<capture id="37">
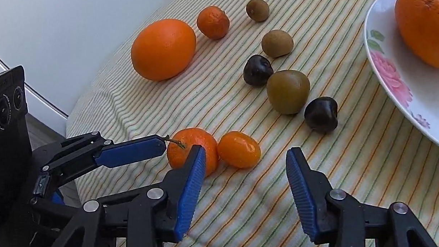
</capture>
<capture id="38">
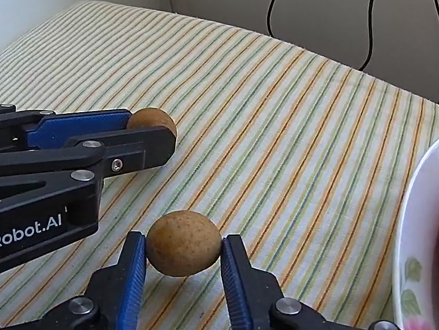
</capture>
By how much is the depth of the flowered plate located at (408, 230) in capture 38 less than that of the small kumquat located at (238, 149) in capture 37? 3.7 cm.
